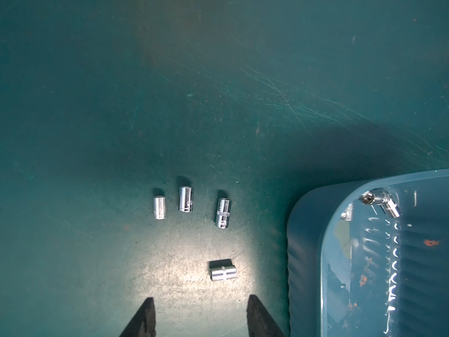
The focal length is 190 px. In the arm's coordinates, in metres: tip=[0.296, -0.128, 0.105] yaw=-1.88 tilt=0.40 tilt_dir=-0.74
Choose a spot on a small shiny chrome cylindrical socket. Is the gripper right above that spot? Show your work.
Small shiny chrome cylindrical socket: pixel (224, 203)
Where the gripper would land: (185, 227)
Error right in the picture ≈ 0.035 m
Error up in the picture ≈ 0.021 m
Picture right, in the arm's axes = (cos(yaw), sin(yaw)) = (cos(-1.88), sin(-1.88)) = (-0.304, -0.953)
Picture up, in the arm's axes = (-sin(yaw), cos(yaw)) = (0.953, -0.304)
Move = error right × picture right + error up × picture up = 0.035 × (-0.304, -0.953) + 0.021 × (0.953, -0.304) = (0.009, -0.040) m
Target = tip + move = (0.296, -0.128) + (0.009, -0.040) = (0.305, -0.168) m
Distance to move = √(0.009² + (-0.040)²) = 0.041 m
Lined up (within 0.02 m)? 0.041 ≥ 0.02, so no
